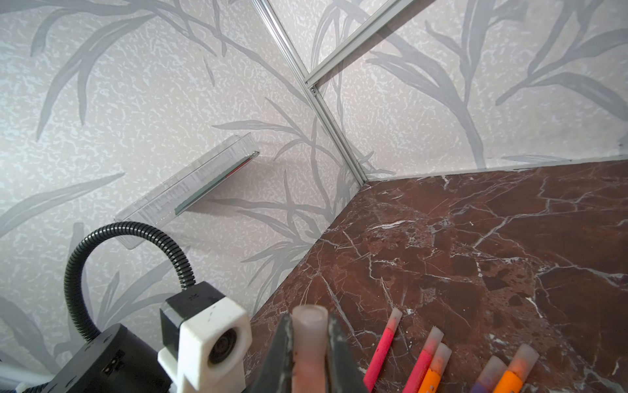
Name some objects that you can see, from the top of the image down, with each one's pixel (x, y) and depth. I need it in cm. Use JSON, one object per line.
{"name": "pink marker", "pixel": [435, 336], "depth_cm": 30.9}
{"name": "orange marker", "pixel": [431, 372], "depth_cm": 28.0}
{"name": "purple marker", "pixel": [492, 372], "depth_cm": 24.9}
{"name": "pink marker", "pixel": [370, 377], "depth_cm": 31.7}
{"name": "orange marker", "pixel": [512, 381], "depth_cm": 23.5}

